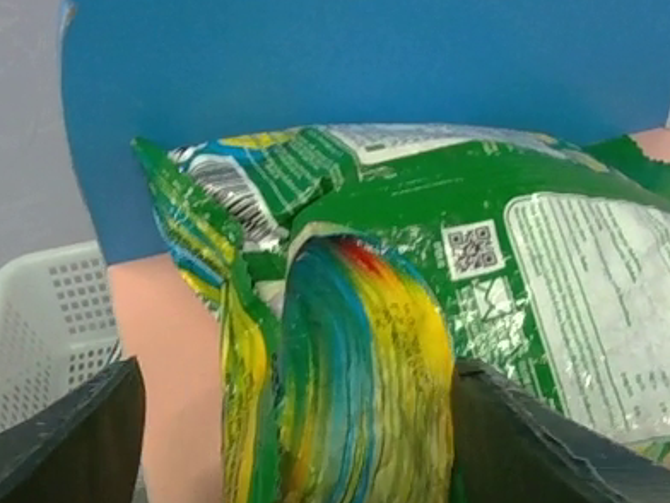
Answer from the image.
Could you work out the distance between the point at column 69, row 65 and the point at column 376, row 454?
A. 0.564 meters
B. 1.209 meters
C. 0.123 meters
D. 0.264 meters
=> C
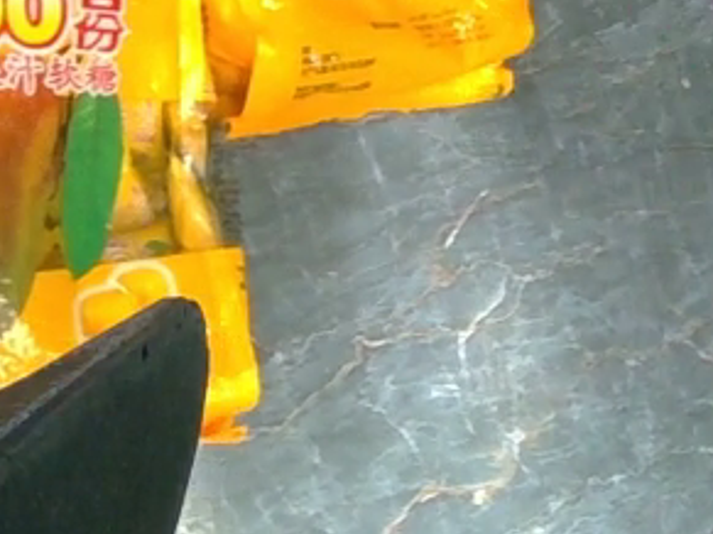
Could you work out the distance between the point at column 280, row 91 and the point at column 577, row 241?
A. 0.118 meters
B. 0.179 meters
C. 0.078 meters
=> B
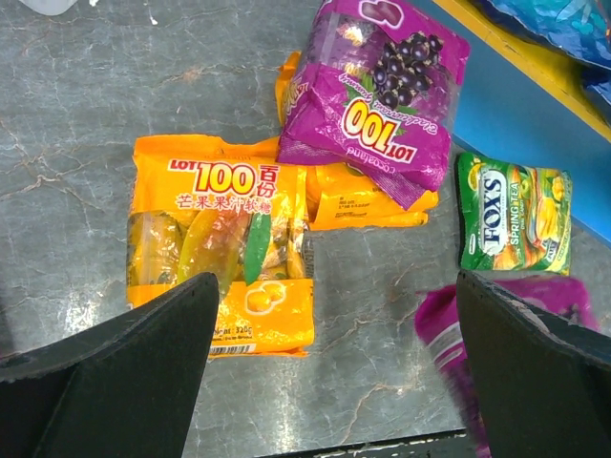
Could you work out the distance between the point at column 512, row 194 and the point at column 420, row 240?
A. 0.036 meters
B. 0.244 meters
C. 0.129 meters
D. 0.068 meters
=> C
